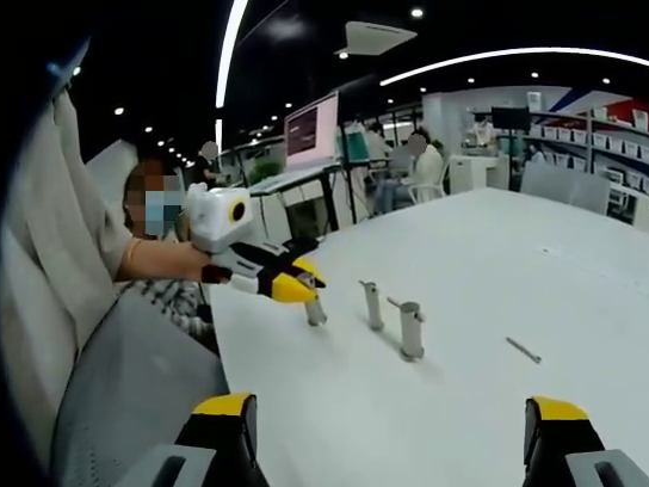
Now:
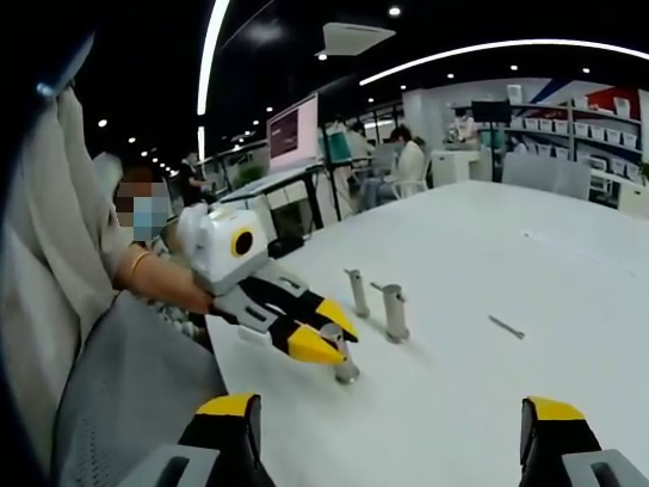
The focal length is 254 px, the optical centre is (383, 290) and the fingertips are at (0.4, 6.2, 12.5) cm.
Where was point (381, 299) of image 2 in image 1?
[397, 315]
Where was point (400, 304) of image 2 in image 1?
[417, 324]
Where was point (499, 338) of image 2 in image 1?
[515, 360]
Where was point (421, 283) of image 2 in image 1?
[438, 298]
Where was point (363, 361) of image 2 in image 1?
[374, 374]
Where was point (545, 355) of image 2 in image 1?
[560, 376]
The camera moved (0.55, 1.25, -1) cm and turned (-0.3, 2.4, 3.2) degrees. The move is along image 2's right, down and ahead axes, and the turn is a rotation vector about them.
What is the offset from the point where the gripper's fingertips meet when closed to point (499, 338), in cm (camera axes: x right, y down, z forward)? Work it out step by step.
In image 1: (515, 360)
Lens distortion: too large to triangulate
Depth ~ 25.8 cm
Right of the camera ~ 12.9 cm
Down from the camera ~ 5.3 cm
Offset = (right, down, depth) - fingertips = (12.9, 5.3, 25.8) - (0.4, 6.2, 12.5) = (12.5, -0.9, 13.3) cm
Would the fingertips close on that exact spot? no
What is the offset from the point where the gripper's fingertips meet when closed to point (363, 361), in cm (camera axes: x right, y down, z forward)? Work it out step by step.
In image 1: (374, 374)
Lens distortion: too large to triangulate
Depth ~ 26.3 cm
Right of the camera ~ -2.1 cm
Down from the camera ~ 7.5 cm
Offset = (right, down, depth) - fingertips = (-2.1, 7.5, 26.3) - (0.4, 6.2, 12.5) = (-2.5, 1.3, 13.8) cm
Would the fingertips close on that exact spot? no
